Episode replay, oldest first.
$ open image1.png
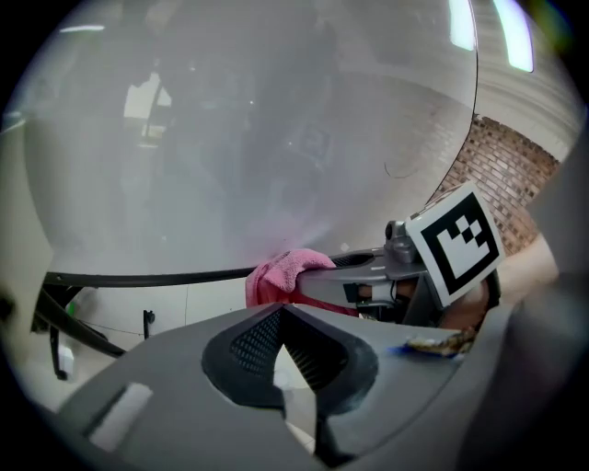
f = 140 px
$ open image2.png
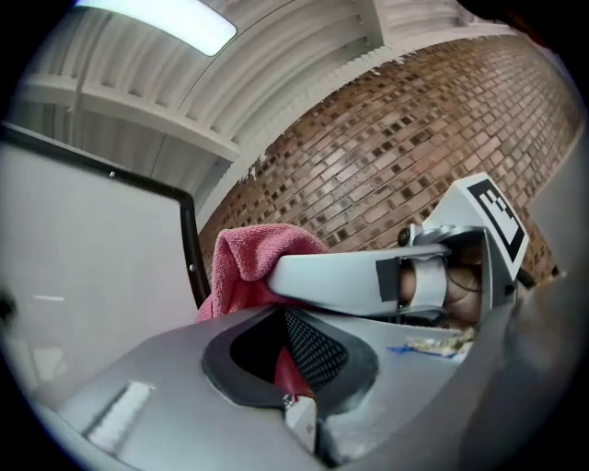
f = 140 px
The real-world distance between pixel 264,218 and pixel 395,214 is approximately 27.4 inches.
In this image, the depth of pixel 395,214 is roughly 20.1 inches.
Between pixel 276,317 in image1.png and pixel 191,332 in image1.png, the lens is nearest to pixel 191,332 in image1.png.
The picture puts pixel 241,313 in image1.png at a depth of 3.3 inches.
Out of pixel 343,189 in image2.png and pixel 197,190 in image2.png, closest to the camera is pixel 343,189 in image2.png.
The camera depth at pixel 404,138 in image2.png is 18.7 inches.
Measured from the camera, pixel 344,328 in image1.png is 2.5 inches away.
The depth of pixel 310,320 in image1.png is 3.1 inches.
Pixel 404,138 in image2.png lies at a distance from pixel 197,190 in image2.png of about 69.7 inches.
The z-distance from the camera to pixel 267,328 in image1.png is 3.3 inches.
